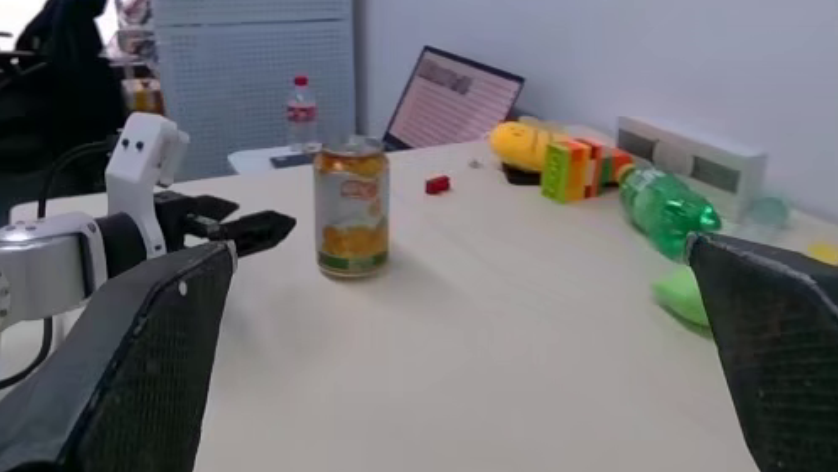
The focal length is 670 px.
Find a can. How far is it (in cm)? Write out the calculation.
Position in the image: (353, 167)
Opposite edges: (351, 137), (351, 277)
Size in pixels = 277 - 137 = 140 px
Physical size ≈ 11.8 cm
Depth = focal length · physical size / size in pixels = 670 · 11.8 / 140 = 56.5 cm
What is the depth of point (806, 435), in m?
0.073
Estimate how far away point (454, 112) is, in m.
1.134
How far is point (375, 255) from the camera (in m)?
0.566
